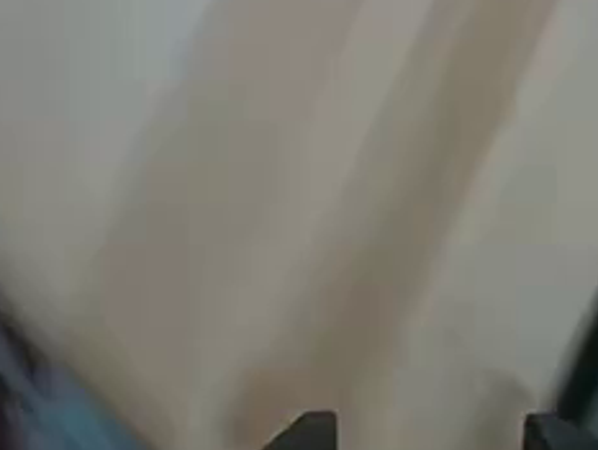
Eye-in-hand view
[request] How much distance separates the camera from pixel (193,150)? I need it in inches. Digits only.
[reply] 6.5
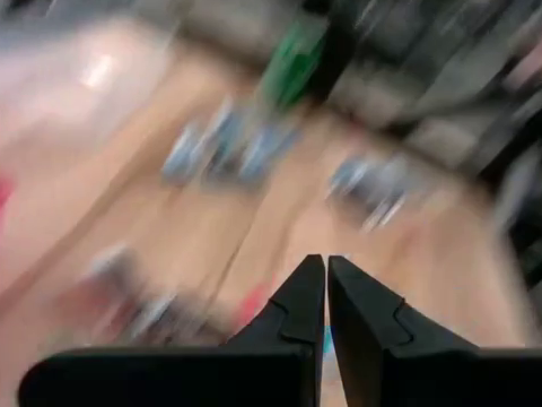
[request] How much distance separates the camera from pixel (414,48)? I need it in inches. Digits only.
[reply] 23.0
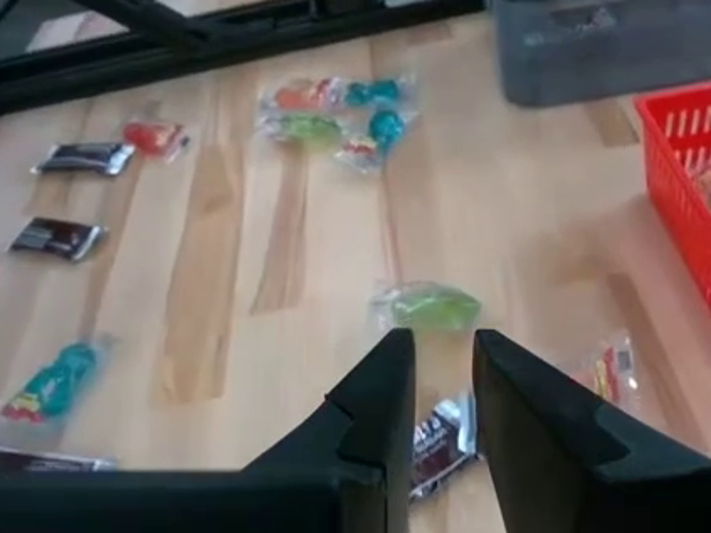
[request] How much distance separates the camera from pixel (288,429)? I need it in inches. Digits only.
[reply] 10.5
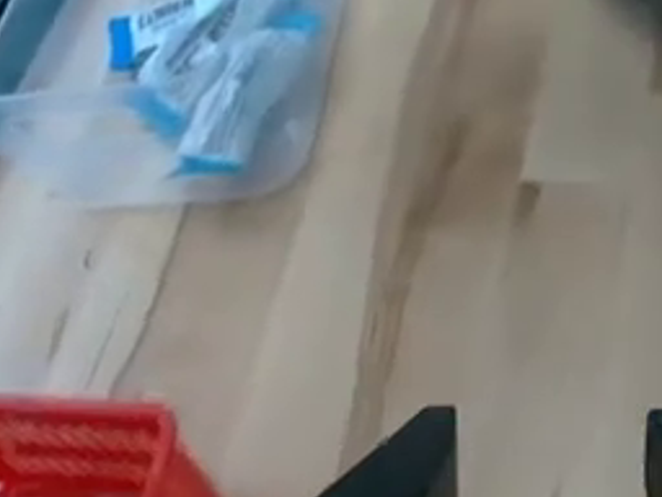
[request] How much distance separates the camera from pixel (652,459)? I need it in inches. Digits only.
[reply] 3.8
